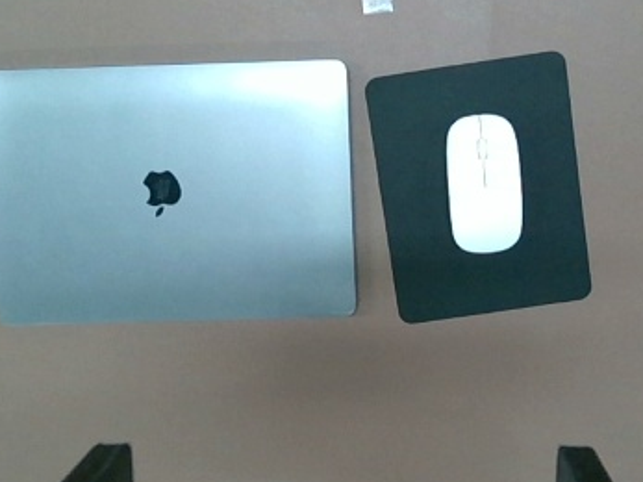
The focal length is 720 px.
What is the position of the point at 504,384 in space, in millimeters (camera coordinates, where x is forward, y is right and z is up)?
(615, 158, -123)

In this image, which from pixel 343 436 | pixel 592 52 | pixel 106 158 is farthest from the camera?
pixel 343 436

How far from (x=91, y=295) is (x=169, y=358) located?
8.4 cm

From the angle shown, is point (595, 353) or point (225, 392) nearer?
point (595, 353)

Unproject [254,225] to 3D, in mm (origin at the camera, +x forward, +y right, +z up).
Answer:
(598, -53, 14)

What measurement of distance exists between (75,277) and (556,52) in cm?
43.9

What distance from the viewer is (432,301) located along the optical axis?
60.6 centimetres

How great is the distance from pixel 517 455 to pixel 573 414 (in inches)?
2.38

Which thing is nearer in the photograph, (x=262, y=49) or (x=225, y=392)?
(x=262, y=49)

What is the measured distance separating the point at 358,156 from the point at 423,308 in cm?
14.0

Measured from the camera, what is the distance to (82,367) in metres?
0.650

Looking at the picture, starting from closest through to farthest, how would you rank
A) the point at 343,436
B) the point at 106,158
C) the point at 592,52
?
the point at 592,52 → the point at 106,158 → the point at 343,436

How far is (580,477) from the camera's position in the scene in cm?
13.1

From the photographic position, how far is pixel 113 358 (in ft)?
2.118

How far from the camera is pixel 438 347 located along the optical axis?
614mm

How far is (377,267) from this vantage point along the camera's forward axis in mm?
605

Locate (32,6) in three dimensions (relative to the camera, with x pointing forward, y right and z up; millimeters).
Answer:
(591, -233, 190)

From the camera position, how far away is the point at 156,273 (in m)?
0.617

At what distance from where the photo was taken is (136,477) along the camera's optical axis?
26.25 inches

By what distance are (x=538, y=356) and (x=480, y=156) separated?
7.06 inches

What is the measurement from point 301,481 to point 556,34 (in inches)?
17.32

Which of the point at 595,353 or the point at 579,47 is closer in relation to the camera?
the point at 579,47

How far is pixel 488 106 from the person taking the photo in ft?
1.863
